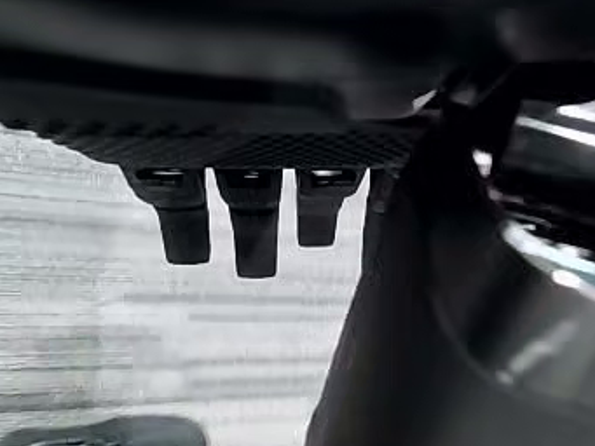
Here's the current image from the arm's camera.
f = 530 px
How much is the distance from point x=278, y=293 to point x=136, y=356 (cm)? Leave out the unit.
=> 16.0
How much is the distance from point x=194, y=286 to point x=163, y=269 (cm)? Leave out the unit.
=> 3.8
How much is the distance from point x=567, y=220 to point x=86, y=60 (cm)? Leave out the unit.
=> 6.0
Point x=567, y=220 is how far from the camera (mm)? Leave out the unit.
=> 65
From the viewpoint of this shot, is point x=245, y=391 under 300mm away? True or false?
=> False
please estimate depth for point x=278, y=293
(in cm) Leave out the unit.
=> 59.5
